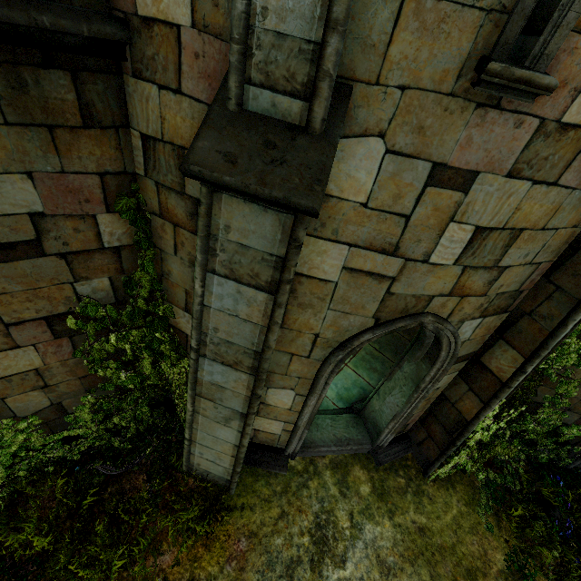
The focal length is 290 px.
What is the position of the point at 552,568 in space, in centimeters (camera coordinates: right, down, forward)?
(457, 486, 507)

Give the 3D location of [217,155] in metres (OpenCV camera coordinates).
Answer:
(-0.51, -0.95, 2.04)

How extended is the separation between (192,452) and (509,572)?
5.83m

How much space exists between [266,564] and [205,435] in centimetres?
233

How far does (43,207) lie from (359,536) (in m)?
6.73

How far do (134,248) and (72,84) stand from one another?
1.73 meters

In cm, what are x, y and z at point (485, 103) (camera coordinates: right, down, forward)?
(139, -134, 207)

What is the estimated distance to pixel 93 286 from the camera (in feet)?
12.4

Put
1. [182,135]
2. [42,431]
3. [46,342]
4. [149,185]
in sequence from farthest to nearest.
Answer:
[42,431]
[46,342]
[149,185]
[182,135]

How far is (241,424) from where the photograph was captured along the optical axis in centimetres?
391

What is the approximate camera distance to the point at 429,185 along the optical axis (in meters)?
2.45

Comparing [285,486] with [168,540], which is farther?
[285,486]

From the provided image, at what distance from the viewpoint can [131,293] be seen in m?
4.04

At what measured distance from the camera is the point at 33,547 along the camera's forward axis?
4.16 meters

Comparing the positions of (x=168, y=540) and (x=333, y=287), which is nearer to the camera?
(x=333, y=287)

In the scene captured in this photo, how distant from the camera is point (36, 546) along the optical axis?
418 cm

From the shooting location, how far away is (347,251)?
9.53 feet

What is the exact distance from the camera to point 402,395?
5047mm

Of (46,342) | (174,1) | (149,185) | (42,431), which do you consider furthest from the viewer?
(42,431)

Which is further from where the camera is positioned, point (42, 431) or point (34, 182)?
point (42, 431)

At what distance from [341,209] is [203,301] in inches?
63.4

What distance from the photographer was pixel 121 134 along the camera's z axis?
2986mm

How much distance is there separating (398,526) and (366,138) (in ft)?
21.0
